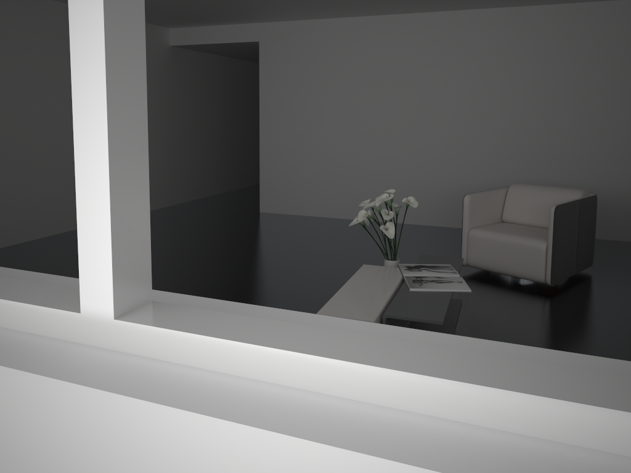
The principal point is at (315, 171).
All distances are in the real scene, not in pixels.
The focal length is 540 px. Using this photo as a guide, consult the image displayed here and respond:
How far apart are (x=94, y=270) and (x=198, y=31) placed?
6.84 meters

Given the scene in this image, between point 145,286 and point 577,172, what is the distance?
18.8 feet

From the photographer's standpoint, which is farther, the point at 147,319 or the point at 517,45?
the point at 517,45

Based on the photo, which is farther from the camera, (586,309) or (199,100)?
(199,100)

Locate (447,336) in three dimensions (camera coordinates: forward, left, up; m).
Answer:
(1.08, -0.26, -0.33)

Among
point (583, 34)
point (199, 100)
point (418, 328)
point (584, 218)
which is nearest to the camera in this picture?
point (418, 328)

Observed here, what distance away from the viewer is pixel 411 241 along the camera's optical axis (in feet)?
18.6

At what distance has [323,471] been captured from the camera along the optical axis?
1.23 meters

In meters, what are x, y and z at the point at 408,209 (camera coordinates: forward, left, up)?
(6.57, -1.13, -0.46)

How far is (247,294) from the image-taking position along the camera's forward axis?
3.98 metres

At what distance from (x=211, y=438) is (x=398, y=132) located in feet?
17.9

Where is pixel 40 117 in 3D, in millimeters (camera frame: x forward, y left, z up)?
(5656, 2862, 558)

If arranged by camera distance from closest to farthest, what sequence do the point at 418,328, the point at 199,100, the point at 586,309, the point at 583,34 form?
the point at 418,328 < the point at 586,309 < the point at 583,34 < the point at 199,100

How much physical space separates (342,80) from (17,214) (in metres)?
3.88

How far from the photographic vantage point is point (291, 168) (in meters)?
7.09

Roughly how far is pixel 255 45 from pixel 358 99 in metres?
1.84

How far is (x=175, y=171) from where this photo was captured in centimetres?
785

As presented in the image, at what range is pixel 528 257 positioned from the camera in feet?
13.5

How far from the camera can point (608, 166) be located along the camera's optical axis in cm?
574

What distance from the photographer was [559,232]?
13.2ft

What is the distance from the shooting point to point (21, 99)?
5.44 m

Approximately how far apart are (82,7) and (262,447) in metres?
1.04

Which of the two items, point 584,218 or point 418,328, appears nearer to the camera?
point 418,328
